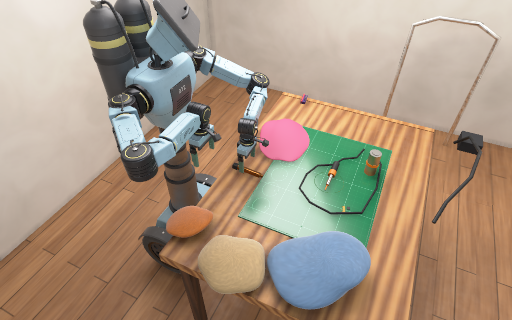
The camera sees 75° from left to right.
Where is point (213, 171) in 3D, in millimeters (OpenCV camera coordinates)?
(-340, 92, 2685)

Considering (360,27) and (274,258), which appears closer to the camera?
(274,258)

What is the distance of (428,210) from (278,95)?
1815 mm

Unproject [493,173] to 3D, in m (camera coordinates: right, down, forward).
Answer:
(1.893, 0.108, 2.678)

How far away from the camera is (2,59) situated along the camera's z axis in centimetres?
176.8

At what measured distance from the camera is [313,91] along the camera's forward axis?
3400 millimetres

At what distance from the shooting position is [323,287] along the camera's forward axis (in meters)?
1.13

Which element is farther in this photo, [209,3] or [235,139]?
[209,3]

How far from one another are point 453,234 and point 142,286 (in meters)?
2.03

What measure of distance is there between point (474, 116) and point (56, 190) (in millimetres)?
3345

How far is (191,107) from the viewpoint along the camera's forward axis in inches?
47.12

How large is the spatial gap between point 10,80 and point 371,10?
2.55 meters

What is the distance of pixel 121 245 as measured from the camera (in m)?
2.18

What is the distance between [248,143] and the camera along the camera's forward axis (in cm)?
146.0

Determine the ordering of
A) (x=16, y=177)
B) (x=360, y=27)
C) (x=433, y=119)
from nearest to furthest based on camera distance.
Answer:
(x=16, y=177)
(x=360, y=27)
(x=433, y=119)

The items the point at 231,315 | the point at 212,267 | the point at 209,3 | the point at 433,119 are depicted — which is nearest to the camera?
the point at 212,267

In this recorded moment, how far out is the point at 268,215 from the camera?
1.43 metres

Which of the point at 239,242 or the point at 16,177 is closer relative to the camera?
the point at 239,242

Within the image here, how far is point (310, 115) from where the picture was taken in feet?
6.50

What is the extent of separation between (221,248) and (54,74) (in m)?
1.62

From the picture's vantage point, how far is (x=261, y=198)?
4.929 ft

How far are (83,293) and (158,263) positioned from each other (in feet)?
1.44

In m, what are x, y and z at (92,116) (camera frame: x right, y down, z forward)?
(-1.179, -0.314, 2.422)
